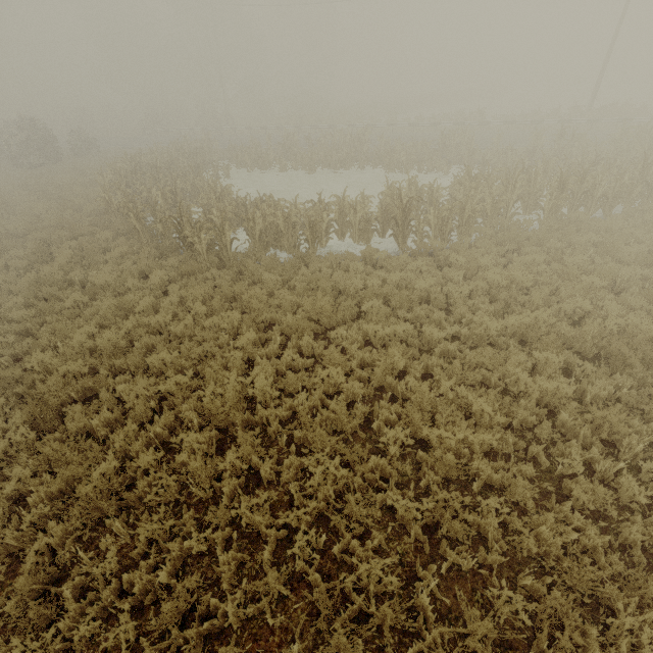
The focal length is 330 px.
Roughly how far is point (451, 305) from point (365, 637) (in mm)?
7000

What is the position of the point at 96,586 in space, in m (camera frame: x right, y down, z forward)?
(-2.87, 3.24, 4.07)

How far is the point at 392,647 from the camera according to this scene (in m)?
3.31

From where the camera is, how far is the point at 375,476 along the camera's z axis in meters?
4.82

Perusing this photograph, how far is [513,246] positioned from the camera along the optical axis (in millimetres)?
10461

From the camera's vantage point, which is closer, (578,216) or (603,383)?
(603,383)

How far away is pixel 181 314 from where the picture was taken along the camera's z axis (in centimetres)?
829

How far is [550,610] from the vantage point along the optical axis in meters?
3.52

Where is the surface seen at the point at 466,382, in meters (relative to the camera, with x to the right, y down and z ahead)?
(2.61, 1.03, 6.07)

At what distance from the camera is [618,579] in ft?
12.5

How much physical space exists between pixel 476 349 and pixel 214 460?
5273 mm

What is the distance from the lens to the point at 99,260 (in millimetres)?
11617

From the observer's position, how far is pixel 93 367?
7.29 m

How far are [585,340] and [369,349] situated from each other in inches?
175

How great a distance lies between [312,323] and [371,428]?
263 centimetres

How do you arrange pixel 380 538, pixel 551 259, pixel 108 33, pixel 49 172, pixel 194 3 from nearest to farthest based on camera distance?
pixel 380 538 < pixel 551 259 < pixel 49 172 < pixel 194 3 < pixel 108 33

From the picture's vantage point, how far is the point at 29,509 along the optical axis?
4.98 meters

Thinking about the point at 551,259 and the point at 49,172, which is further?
the point at 49,172

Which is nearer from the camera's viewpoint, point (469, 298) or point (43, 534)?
point (43, 534)

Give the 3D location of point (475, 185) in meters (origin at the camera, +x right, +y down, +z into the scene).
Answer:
(5.53, -5.22, 12.07)

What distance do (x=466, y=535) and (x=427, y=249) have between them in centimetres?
795

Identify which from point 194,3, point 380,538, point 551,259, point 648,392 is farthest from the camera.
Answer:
point 194,3
